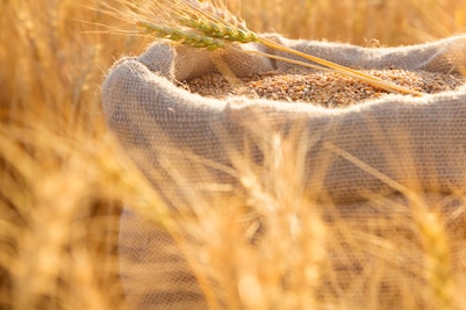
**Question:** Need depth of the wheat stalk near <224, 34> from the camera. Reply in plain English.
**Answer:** The wheat stalk near <224, 34> appears at a camera distance of 1037 millimetres.

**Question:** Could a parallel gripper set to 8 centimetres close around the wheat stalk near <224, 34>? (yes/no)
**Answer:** Yes

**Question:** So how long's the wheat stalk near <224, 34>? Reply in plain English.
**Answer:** The physical length of the wheat stalk near <224, 34> comes to roughly 280 millimetres.

